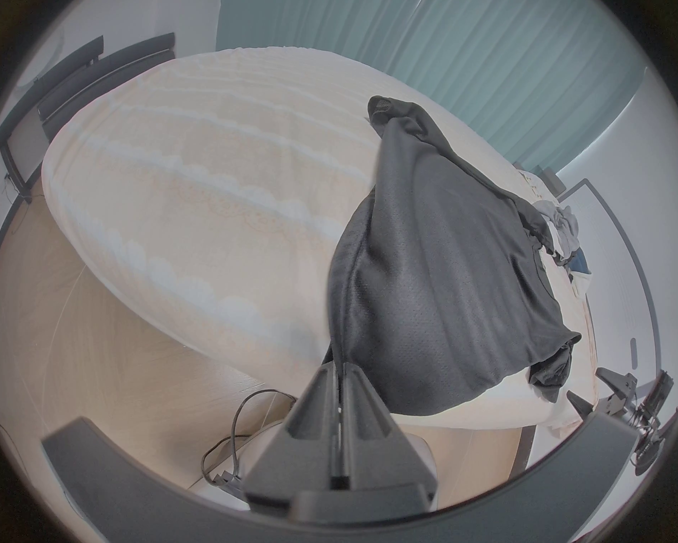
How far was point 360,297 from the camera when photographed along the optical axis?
0.355 feet

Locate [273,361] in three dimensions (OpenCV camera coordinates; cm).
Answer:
(-3.6, 4.9, 9.2)

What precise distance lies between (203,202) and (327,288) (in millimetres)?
102

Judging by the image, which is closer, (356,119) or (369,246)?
(369,246)

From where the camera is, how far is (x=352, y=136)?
0.20m

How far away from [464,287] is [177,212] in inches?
8.90

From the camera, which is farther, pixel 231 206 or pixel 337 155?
pixel 337 155

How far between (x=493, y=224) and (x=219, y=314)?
12.77 inches

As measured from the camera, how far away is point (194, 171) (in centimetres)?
10.9

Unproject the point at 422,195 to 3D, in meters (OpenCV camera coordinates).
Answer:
(0.087, -0.080, 0.175)

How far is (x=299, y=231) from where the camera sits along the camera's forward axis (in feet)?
0.38

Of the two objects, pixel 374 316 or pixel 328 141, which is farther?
pixel 328 141

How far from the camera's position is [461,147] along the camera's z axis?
37.0 cm

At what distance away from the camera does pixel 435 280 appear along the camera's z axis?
13.2 cm

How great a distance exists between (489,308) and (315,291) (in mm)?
162

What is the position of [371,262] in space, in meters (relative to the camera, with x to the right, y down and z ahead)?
(0.021, -0.006, 0.117)

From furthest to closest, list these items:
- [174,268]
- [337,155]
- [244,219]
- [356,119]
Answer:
1. [356,119]
2. [337,155]
3. [244,219]
4. [174,268]

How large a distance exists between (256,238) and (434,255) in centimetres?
13.6

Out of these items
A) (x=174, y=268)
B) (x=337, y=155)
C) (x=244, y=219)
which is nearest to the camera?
(x=174, y=268)

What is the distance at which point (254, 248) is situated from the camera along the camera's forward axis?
0.336 ft

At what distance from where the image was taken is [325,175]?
0.15m

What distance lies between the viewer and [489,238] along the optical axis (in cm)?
19.5
